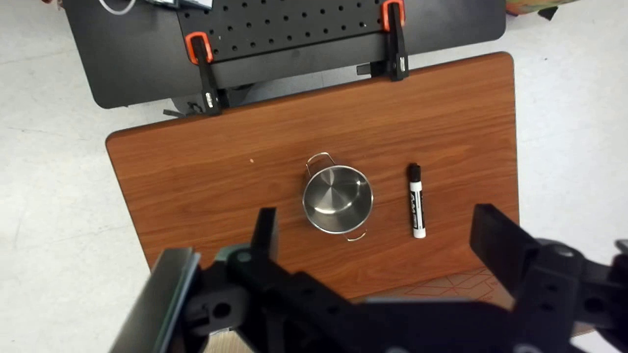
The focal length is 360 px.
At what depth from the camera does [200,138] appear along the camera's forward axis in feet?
1.712

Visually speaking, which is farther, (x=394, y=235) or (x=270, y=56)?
(x=394, y=235)

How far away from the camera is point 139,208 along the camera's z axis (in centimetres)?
53.6

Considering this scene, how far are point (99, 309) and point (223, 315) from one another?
1.581 metres

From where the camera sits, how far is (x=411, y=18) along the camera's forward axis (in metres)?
0.522

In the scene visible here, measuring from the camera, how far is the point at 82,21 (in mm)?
475

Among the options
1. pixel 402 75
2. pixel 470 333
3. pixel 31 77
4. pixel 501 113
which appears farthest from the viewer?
pixel 31 77

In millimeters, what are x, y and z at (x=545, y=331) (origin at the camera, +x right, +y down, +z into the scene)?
(49, 32, 76)

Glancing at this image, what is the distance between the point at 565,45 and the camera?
1338 mm

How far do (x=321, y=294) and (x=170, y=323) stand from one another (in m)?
0.036

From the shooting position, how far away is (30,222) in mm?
1274

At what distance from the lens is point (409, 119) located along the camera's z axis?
0.551m

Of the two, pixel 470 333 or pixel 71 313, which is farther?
pixel 71 313

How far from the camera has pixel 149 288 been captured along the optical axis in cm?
9.7

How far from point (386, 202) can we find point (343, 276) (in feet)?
0.486

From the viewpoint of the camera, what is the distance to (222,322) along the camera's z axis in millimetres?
113

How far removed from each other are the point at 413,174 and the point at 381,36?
0.700 feet

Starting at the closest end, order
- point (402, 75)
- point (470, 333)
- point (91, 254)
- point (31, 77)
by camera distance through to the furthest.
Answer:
point (470, 333)
point (402, 75)
point (31, 77)
point (91, 254)

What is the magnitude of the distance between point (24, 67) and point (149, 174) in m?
0.982

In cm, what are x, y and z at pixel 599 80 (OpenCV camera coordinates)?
(109.8, -37.7, 139.0)

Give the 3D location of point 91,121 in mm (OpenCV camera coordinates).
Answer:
(-753, -190, 1211)

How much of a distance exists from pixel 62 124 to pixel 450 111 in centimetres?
123.7

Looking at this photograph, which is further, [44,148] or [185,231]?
[44,148]
